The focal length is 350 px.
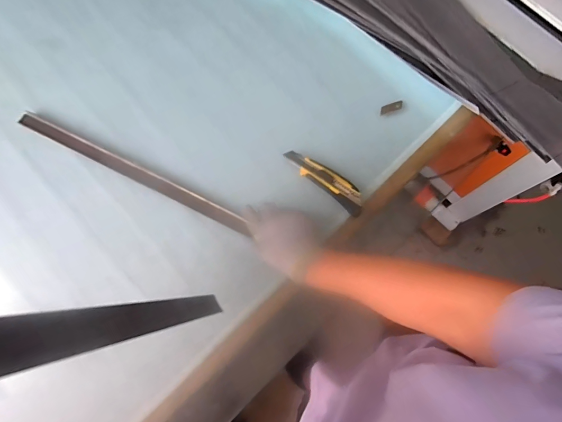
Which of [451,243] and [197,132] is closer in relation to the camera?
[197,132]

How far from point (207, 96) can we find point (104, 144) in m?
0.201

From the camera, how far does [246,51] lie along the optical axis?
0.698 m

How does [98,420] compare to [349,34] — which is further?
[349,34]

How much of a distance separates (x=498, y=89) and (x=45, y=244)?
80.5 cm

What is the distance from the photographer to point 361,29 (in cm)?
66.6

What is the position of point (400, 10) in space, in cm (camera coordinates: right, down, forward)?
(22.6, -37.6, 64.6)

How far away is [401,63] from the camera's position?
0.627m

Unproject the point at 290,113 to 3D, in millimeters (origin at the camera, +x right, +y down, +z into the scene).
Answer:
(22, -182, 661)

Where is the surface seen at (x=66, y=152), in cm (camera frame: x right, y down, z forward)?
(-37.7, -10.3, 67.2)

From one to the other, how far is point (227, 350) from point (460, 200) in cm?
102.2

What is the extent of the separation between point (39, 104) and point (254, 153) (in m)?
0.417

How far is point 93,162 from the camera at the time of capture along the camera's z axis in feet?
2.171

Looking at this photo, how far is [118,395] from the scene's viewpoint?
1.844ft

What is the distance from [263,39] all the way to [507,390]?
0.692 meters

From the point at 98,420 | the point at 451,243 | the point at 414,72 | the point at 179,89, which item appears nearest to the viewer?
the point at 98,420

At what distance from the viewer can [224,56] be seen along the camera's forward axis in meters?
0.697

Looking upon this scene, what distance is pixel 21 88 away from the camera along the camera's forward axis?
28.65 inches

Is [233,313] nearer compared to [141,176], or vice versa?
[233,313]

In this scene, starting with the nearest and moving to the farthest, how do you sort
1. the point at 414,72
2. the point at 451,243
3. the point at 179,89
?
the point at 414,72 < the point at 179,89 < the point at 451,243

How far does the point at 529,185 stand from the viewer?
0.982 metres

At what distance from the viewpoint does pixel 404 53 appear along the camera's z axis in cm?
64.0

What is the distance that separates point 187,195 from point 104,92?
0.273 metres
